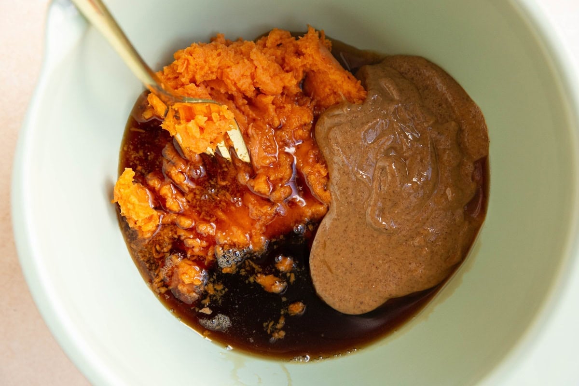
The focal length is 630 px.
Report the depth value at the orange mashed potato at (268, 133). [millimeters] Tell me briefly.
Around 241 millimetres.
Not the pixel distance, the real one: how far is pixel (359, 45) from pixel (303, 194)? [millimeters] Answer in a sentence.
My estimate is 61 millimetres.
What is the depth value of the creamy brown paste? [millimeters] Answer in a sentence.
The creamy brown paste sits about 234 millimetres away.
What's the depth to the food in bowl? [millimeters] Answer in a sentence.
The food in bowl sits about 243 millimetres away.
